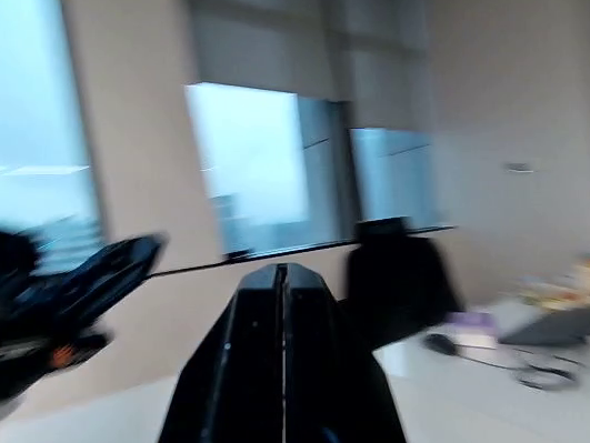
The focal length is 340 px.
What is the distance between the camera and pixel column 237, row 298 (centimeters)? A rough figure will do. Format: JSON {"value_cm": 7}
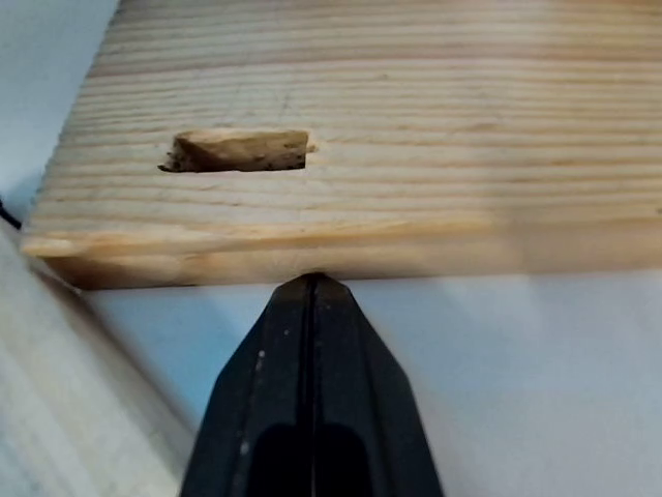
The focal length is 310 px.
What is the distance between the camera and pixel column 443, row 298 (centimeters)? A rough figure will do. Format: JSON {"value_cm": 9}
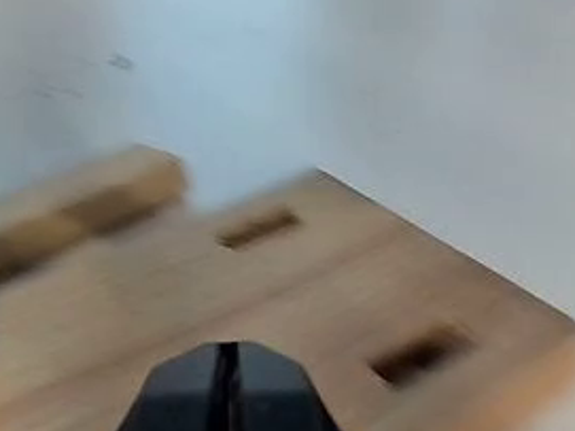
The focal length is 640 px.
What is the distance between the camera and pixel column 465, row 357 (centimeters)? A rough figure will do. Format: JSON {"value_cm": 19}
